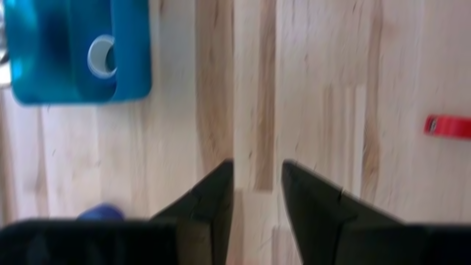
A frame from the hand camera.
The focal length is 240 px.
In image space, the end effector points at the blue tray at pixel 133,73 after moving up.
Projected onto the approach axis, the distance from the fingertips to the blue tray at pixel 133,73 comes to 6.0 inches.
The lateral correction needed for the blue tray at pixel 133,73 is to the left.
